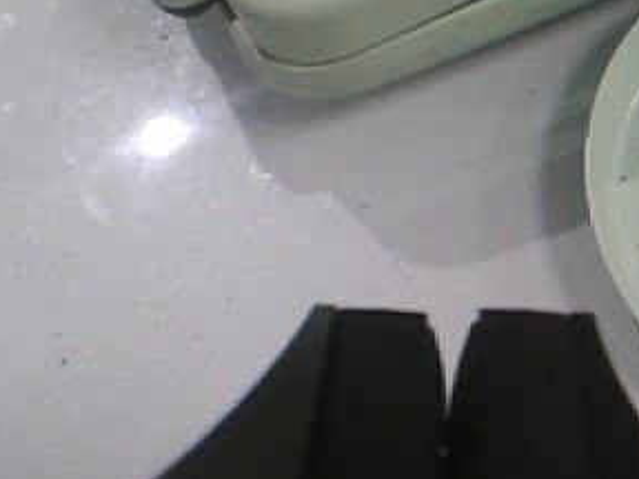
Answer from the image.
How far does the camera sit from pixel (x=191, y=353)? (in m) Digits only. 0.372
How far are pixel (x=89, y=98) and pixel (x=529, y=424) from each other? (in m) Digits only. 0.341
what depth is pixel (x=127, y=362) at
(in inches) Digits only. 14.8
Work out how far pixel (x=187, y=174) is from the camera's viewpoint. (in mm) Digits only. 396
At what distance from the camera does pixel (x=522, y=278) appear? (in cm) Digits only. 36.3
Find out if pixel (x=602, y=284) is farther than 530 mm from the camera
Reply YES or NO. NO.
